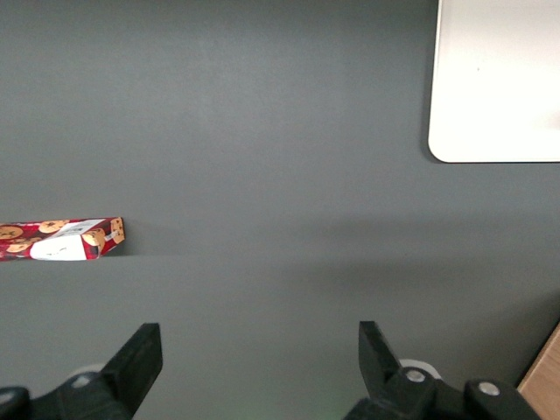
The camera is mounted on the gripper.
Point (60, 150) — depth? Measure in cm. A rough figure will do. Use a full sentence. The camera sees point (60, 150) at a depth of 55 cm.
depth check: point (273, 22) vs point (41, 372), which is farther
Use a full sentence. Given point (273, 22) and point (41, 372), the farther one from the lens is point (41, 372).
I'm trying to figure out if point (241, 164) or point (148, 373) is closer to the camera. Which? Use a full sentence. Checking point (241, 164) against point (148, 373), the one with less depth is point (148, 373).
Can you tell me which is farther away, point (425, 396) or point (250, 226)? Use a full sentence. Of point (425, 396) and point (250, 226), the one farther from the camera is point (250, 226).
